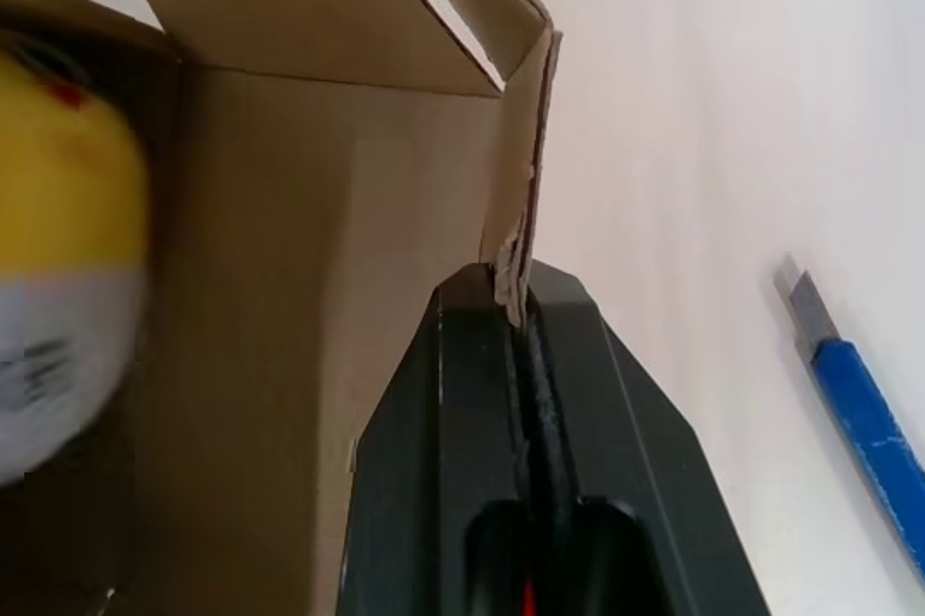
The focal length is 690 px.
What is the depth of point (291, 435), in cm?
13.3
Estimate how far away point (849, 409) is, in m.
0.19
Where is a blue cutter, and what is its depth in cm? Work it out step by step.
Position in the image: (906, 495)
Edge pixels: (868, 479), (913, 453)
Span in pixels = sqrt((913 - 868)^2 + (479 - 453)^2) = 52 px
True span ≈ 1.3 cm
Distance from the camera = focal length * true span / span in pixels = 690 * 1.3 / 52 = 17.2 cm
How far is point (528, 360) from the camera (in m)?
0.07
